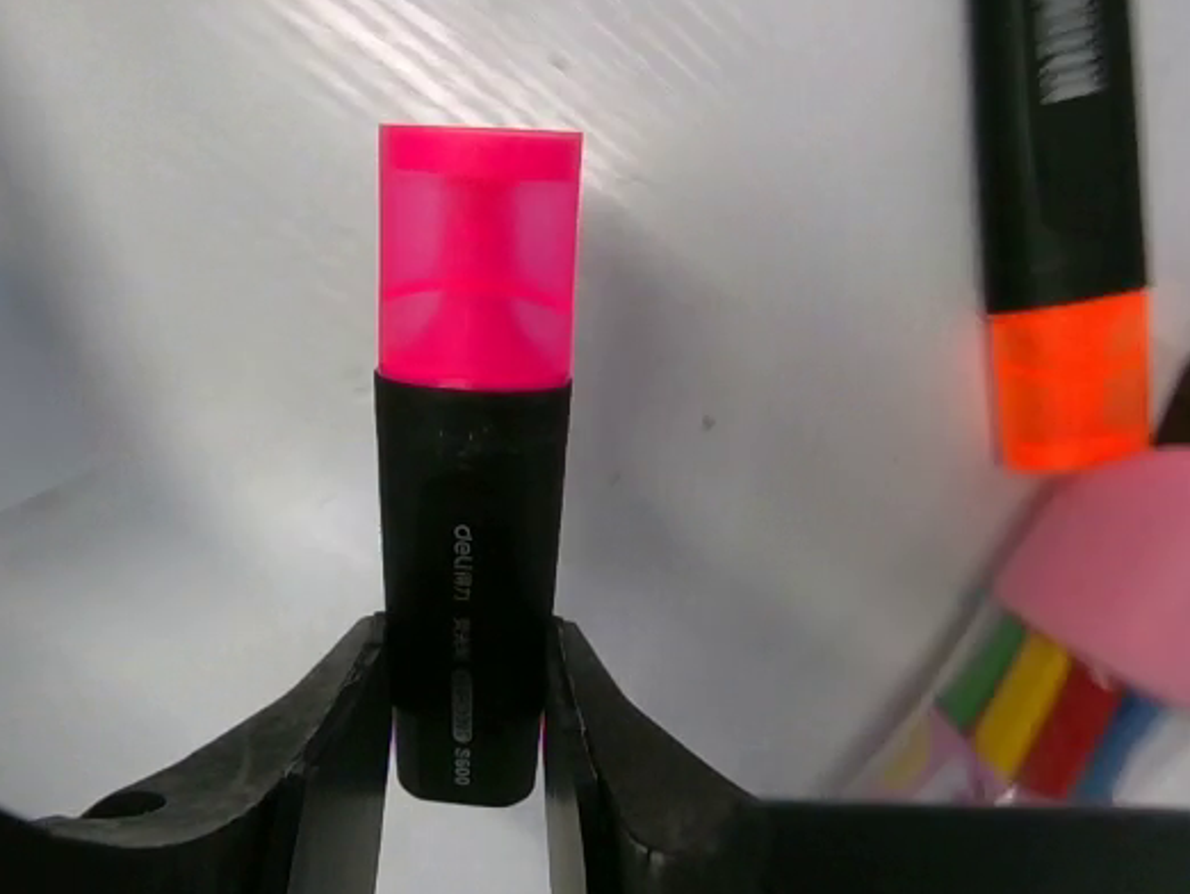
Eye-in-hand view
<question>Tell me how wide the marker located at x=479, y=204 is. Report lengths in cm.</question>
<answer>2.6 centimeters</answer>
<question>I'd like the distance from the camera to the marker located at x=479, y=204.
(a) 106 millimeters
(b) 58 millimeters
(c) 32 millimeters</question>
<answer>(a)</answer>
